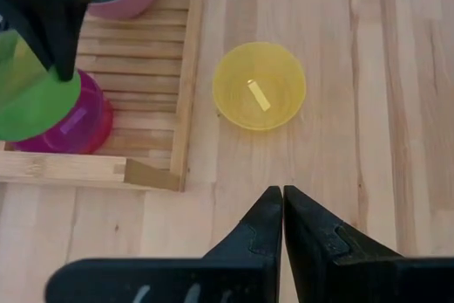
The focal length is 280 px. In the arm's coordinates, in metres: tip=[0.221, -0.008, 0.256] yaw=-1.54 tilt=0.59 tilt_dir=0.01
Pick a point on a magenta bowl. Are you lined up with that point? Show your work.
Magenta bowl: at (71, 126)
Spot straight below the gripper: (263, 211)
Gap right in the image ≈ -0.245 m
Gap up in the image ≈ 0.105 m
Image right, in the arm's axes = (cos(yaw), sin(yaw)) = (cos(-1.54), sin(-1.54)) = (0.031, -1.000)
Image up, in the arm's axes = (-sin(yaw), cos(yaw)) = (1.000, 0.031)
Move = gap right × image right + gap up × image up = -0.245 × (0.031, -1.000) + 0.105 × (1.000, 0.031) = (0.097, 0.248) m
Target = tip + move = (0.221, -0.008) + (0.097, 0.248) = (0.318, 0.240) m
Distance to move = √(0.097² + 0.248²) = 0.266 m
Lined up (within 0.02 m)? 0.266 ≥ 0.02, so no
